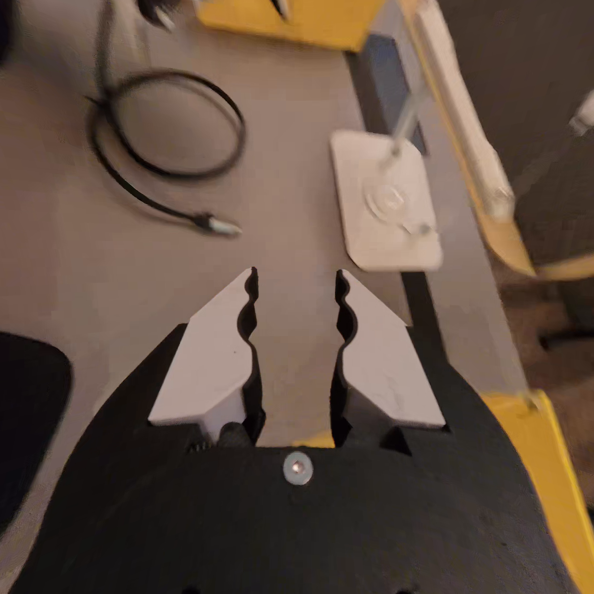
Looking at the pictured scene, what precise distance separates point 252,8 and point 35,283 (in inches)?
18.32

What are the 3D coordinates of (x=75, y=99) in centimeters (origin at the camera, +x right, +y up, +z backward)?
(-27.1, 24.1, -30.4)

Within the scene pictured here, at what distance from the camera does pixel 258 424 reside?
0.941ft

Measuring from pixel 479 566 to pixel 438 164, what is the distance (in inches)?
21.47

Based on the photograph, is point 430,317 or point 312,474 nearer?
point 312,474

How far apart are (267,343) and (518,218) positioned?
0.277 metres

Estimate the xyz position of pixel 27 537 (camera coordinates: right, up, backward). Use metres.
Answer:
(-0.240, -0.215, -0.222)

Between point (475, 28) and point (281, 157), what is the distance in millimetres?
235

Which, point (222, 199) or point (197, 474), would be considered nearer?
point (197, 474)

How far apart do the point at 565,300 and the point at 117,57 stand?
7.240 feet

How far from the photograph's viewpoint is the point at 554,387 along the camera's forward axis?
1338 mm

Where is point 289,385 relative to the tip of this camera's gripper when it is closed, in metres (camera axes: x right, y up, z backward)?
(-0.010, -0.124, -0.155)

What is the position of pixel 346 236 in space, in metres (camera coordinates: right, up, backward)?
(0.072, 0.088, -0.363)

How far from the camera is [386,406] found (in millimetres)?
65

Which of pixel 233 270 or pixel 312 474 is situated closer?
pixel 312 474

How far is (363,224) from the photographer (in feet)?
1.236

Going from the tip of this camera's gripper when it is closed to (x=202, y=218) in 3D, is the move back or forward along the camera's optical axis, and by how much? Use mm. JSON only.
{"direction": "forward", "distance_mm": 147}

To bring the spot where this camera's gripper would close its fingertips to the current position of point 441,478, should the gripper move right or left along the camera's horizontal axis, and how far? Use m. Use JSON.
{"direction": "right", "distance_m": 0.028}

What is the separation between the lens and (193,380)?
72 millimetres

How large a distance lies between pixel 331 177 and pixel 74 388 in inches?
16.26

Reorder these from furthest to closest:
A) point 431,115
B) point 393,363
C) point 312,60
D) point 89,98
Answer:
1. point 431,115
2. point 312,60
3. point 89,98
4. point 393,363

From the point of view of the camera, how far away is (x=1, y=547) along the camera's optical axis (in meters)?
0.217

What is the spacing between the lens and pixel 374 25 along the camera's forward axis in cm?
47.0

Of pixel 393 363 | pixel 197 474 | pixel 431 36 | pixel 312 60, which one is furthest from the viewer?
pixel 312 60

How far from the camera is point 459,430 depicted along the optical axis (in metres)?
0.060

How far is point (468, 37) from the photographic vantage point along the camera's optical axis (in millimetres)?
225

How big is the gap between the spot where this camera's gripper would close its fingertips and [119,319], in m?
0.234
